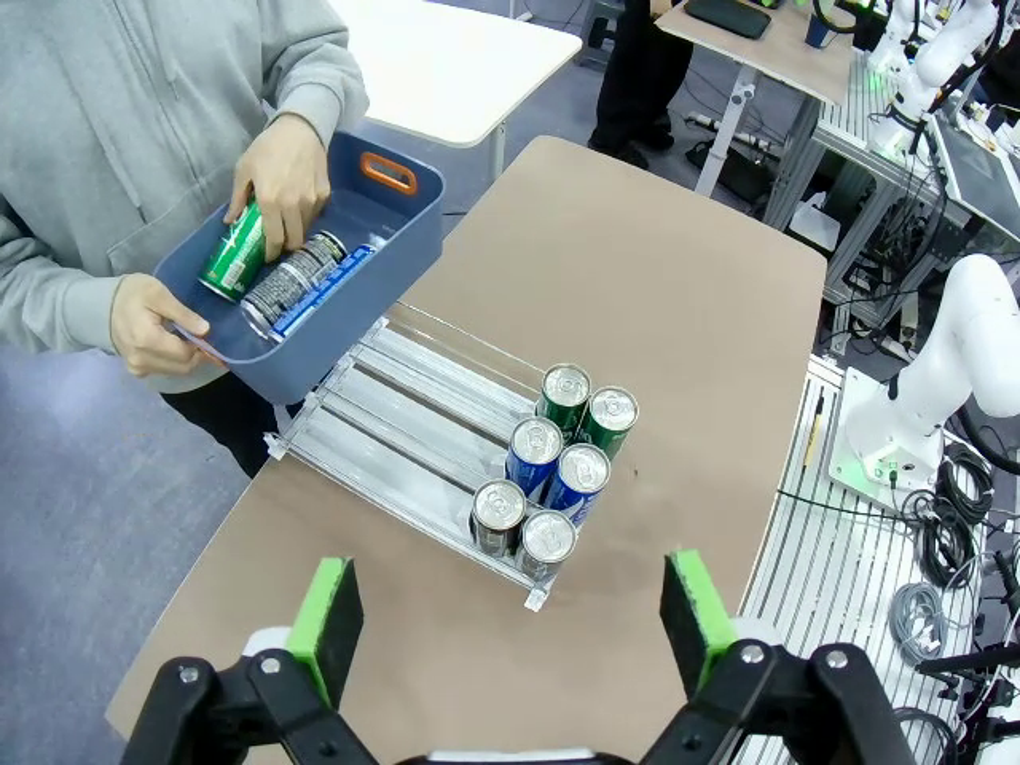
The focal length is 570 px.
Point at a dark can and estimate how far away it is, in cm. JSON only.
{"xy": [611, 415], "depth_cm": 58.1}
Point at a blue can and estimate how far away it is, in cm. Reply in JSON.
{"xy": [582, 470], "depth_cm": 54.8}
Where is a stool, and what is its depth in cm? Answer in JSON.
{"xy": [596, 31], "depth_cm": 268.4}
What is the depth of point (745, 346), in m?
0.819
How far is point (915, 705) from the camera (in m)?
0.660
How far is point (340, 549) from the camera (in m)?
0.629
